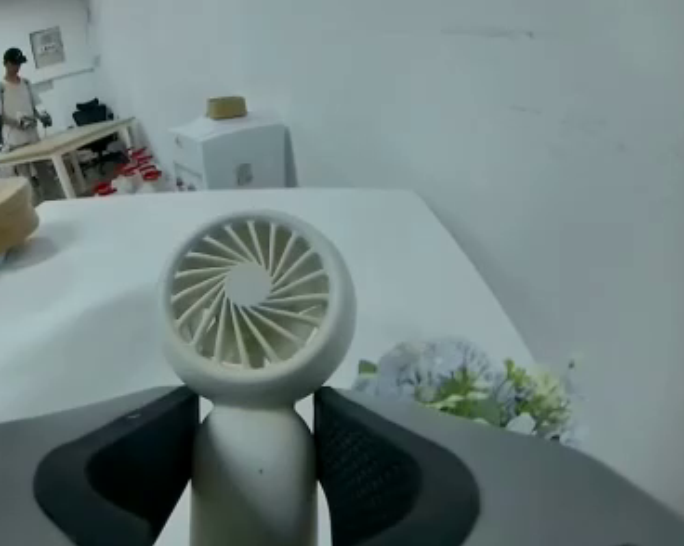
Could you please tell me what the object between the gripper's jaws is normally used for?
Blowing air to cool someone
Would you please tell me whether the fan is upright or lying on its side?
The fan is upright.
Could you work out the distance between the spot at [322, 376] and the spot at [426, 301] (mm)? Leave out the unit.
253
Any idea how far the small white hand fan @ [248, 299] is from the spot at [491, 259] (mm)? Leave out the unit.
572
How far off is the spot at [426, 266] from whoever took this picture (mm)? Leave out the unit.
382
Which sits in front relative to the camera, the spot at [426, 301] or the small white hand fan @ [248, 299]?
small white hand fan @ [248, 299]
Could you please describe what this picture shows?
A gripper holds a small pale fan above a white table with flowers nearby, while a person stands near a wooden table in the background.
